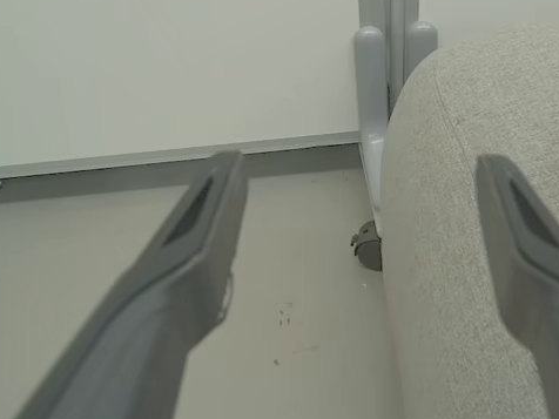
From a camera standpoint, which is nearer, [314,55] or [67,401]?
[67,401]

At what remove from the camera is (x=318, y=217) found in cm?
78.7

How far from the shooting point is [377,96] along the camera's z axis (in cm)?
74.6

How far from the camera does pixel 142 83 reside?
0.755 meters

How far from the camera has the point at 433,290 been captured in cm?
32.8

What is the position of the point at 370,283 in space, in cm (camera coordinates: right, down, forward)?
(10.8, 8.6, 69.3)

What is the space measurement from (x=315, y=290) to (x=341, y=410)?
148 mm

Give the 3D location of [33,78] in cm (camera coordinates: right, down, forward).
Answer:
(-31.3, -16.9, 75.0)

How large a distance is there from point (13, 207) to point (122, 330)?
90.2cm

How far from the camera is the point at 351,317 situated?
2.174 ft

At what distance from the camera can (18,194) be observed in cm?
92.0

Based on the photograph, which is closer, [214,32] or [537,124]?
[537,124]

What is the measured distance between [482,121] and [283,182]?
0.514 metres

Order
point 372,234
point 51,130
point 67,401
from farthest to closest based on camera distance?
point 51,130 → point 372,234 → point 67,401

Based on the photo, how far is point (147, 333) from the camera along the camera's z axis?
0.254 ft

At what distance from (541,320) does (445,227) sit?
260 millimetres

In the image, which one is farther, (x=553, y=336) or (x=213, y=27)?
(x=213, y=27)

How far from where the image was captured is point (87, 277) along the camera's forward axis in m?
0.770

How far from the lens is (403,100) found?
466 millimetres

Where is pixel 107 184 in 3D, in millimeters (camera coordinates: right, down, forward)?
(-258, -40, 906)

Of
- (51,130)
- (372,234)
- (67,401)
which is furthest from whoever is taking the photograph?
(51,130)

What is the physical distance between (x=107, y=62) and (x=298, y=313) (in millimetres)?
391

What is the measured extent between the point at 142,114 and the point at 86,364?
2.441 feet
